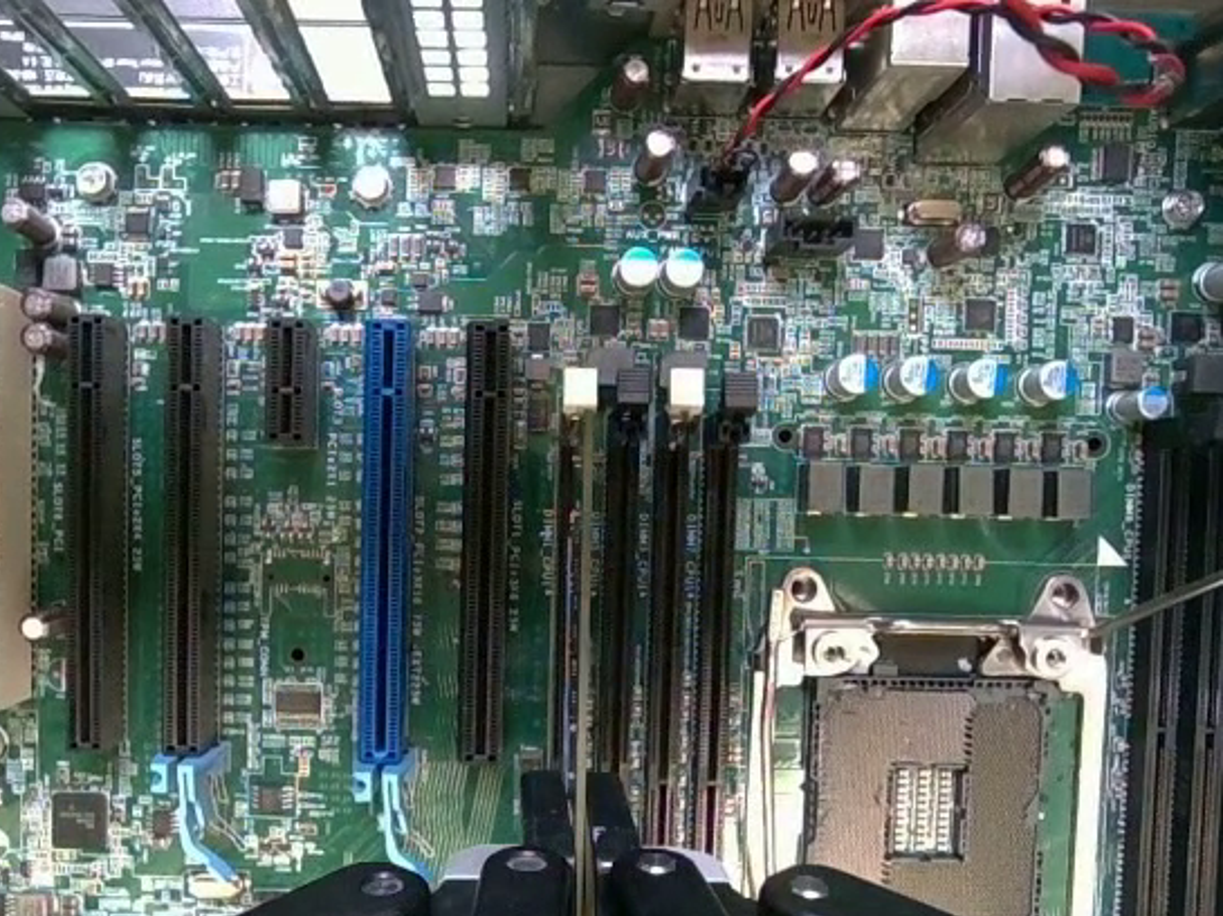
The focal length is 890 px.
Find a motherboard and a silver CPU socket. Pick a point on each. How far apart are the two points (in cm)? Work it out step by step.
Motherboard: pixel (306, 676), depth ~ 19.1 cm
Silver CPU socket: pixel (921, 786), depth ~ 18.9 cm
Difference across the image ~ 13.5 cm
Depth difference = 19.1 - 18.9 = 0.2 cm
Straight-line distance = sqrt(difference across the image**2 + depth difference**2) = sqrt(13.5**2 + 0.2**2) = 13.5 cm
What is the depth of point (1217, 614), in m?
0.19
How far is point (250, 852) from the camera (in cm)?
19.2
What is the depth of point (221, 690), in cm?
19.1
